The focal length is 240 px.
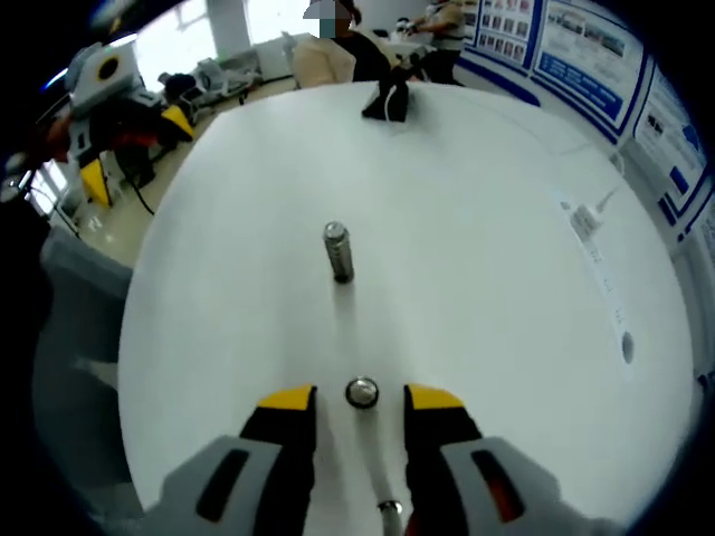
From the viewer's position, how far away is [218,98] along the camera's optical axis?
2.494 metres

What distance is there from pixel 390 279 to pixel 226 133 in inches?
17.01

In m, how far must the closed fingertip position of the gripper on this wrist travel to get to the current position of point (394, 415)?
0.036

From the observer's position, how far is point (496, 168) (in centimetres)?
25.3

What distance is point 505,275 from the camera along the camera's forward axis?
0.179 meters

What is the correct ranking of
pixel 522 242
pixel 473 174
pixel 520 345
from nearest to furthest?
pixel 520 345, pixel 522 242, pixel 473 174

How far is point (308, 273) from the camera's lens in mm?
187

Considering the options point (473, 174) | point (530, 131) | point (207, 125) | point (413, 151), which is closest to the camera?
point (473, 174)

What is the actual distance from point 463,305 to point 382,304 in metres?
0.063

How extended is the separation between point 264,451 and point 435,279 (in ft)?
0.534

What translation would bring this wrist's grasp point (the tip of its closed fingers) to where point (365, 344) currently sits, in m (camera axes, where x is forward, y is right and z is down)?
(0.033, -0.001, -0.015)

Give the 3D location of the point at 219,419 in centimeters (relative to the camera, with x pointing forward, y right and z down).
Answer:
(13.0, -10.8, 10.9)

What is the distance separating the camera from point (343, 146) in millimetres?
274

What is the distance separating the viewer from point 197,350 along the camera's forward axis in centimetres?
15.6

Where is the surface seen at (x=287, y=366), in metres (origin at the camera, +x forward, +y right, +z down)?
(0.152, -0.052, 0.064)

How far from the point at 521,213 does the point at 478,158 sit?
10.5 cm

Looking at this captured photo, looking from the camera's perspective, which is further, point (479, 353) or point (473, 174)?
point (473, 174)

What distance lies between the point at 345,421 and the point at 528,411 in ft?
0.459

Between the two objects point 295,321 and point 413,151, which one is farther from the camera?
point 413,151

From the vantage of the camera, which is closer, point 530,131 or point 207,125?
point 530,131

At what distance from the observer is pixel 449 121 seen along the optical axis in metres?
0.317

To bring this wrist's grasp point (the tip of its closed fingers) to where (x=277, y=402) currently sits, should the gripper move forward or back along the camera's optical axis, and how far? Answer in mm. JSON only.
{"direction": "back", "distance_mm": 38}

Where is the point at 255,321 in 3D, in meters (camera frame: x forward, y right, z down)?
(0.168, -0.083, 0.035)

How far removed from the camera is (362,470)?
0.116m

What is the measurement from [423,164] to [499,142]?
18.2 cm

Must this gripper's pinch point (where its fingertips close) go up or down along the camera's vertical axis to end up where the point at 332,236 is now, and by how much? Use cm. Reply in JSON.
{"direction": "up", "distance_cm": 8.5}

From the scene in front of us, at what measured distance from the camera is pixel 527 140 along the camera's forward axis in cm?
31.0
